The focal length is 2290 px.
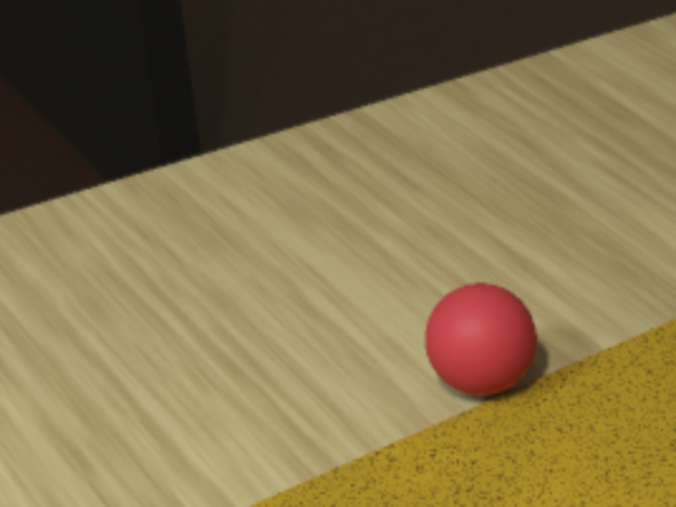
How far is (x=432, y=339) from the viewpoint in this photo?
862mm

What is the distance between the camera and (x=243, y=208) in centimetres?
103.5

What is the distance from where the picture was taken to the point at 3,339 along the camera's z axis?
37.45 inches

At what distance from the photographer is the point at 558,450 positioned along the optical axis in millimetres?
839
